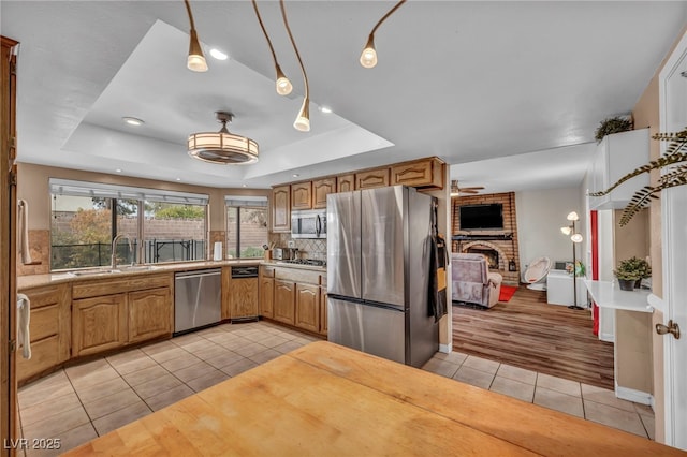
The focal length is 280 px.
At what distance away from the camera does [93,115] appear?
8.86ft

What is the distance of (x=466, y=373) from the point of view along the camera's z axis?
281cm

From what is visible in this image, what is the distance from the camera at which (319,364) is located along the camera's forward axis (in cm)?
115

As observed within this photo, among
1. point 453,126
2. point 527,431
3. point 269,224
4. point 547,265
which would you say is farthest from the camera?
point 547,265

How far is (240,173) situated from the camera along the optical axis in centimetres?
434

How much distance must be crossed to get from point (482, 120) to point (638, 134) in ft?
3.08

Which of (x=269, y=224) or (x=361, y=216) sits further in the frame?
(x=269, y=224)

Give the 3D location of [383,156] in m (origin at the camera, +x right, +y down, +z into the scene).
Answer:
(0.44, -0.79, 3.08)

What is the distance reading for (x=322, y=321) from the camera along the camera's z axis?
12.0 ft

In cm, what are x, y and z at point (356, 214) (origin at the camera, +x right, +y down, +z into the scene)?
(14, -15, 298)

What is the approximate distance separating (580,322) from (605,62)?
430 centimetres

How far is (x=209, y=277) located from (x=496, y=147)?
4.04 metres

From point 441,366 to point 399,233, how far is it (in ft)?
5.00

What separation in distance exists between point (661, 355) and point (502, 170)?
12.5ft

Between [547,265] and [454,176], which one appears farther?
[547,265]

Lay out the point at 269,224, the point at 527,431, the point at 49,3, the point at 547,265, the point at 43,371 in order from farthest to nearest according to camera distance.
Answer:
1. the point at 547,265
2. the point at 269,224
3. the point at 43,371
4. the point at 49,3
5. the point at 527,431

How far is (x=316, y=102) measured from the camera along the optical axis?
192 cm

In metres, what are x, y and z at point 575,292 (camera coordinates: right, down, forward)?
(4.23, 1.16, 5.14)

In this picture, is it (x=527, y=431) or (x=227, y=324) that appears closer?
(x=527, y=431)

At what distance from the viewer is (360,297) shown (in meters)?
2.93

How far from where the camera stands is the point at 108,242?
3.88 m

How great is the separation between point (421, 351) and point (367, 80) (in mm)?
2571

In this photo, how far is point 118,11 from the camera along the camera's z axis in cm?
113
